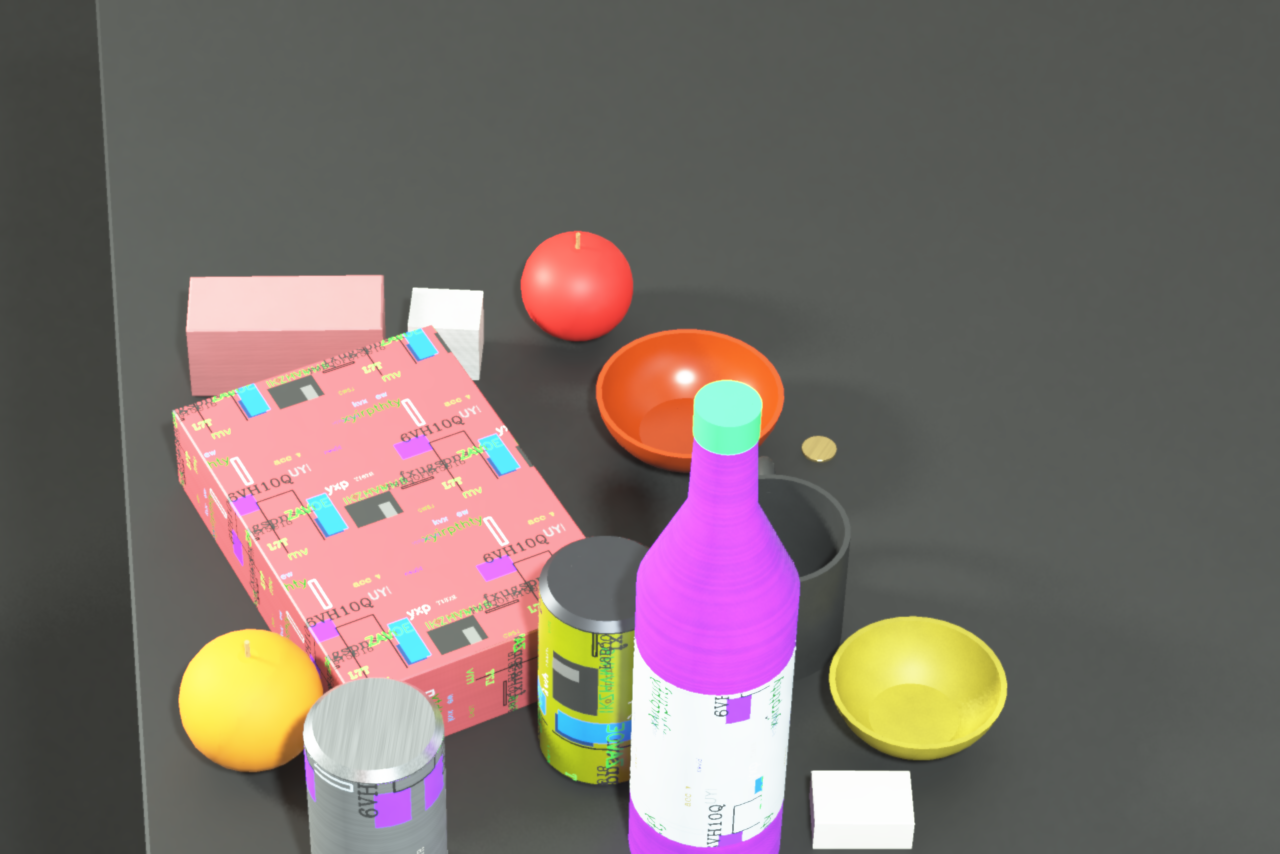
Question: Camera-to-can seen at (588, 658) range? Answer in centimeters.
Answer: 171

Question: hey which is further back, the bottle seen at (714, 653) or point (1098, 424)
Answer: point (1098, 424)

Question: What distance is the block seen at (276, 325) from the camera at? Answer in centimeters.
Answer: 195

